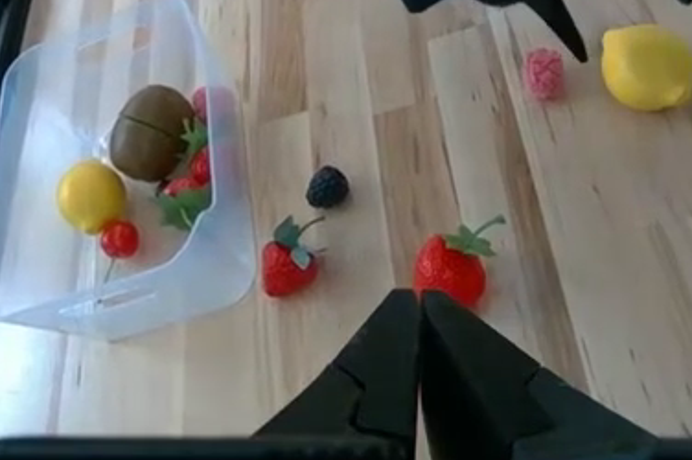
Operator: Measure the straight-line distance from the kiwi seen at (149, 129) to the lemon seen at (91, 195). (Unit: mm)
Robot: approximately 57 millimetres
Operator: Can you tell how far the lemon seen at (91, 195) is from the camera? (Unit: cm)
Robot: approximately 38.2 centimetres
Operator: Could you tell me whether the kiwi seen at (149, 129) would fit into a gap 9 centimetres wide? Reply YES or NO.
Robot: YES
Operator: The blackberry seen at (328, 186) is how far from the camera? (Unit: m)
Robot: approximately 0.349 metres
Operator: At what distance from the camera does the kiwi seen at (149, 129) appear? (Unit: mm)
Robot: approximately 384 millimetres
